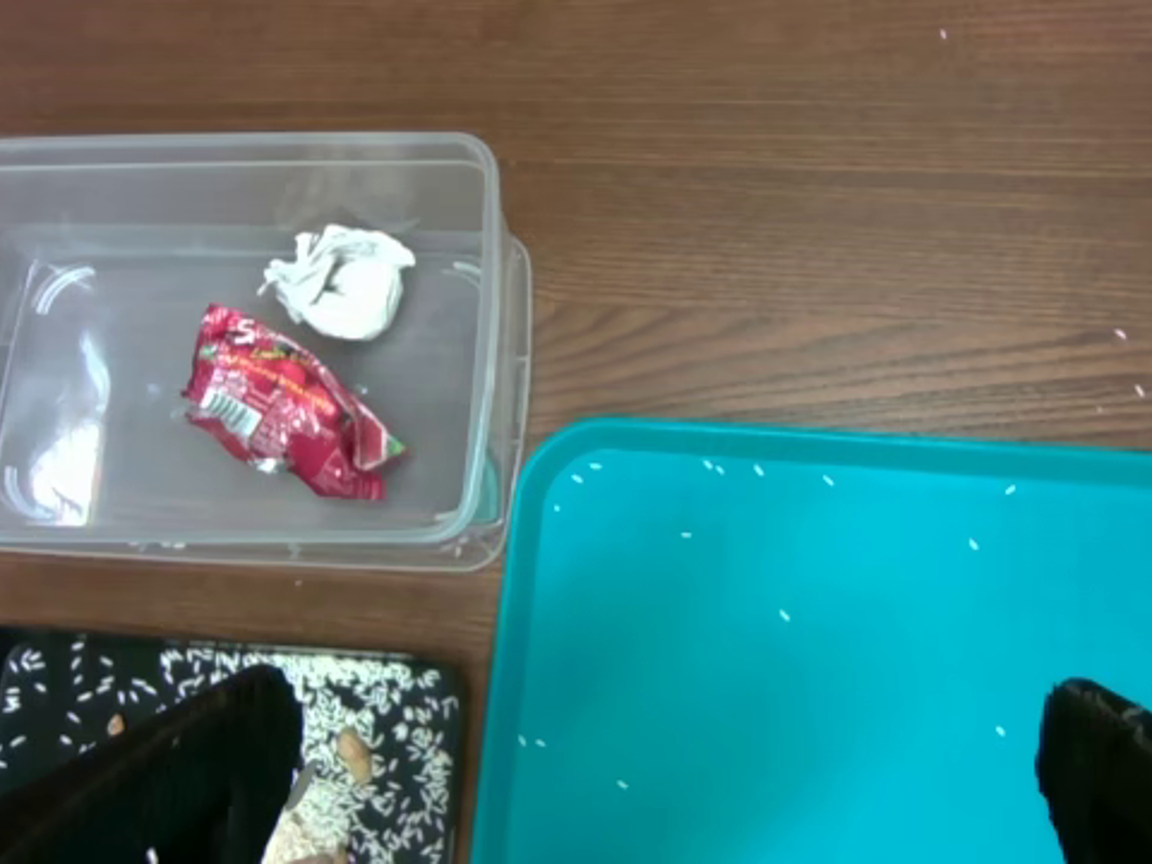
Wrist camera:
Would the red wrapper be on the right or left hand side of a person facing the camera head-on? right
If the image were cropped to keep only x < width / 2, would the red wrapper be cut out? no
